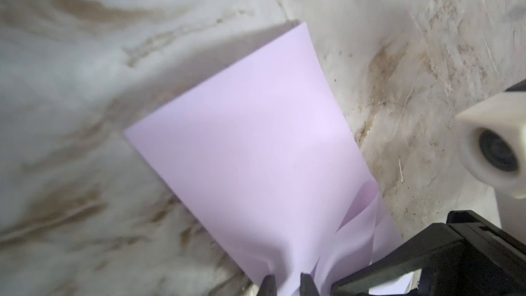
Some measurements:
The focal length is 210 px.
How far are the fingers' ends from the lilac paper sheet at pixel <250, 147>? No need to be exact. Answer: 6 centimetres.
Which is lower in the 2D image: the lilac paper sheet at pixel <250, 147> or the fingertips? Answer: The fingertips.
